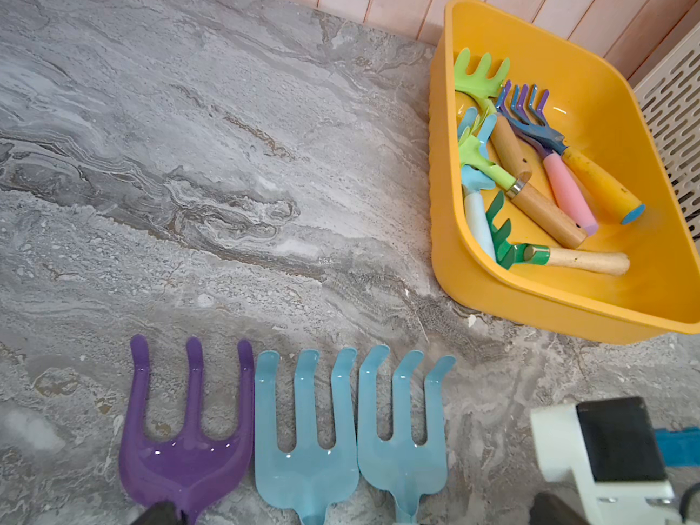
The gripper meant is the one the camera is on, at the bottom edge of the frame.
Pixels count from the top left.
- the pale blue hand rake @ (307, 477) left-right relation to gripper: left
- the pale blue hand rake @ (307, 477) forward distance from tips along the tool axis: 9.0 cm
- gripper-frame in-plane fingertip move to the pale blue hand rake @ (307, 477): 2.8 cm left, 9.7 cm down
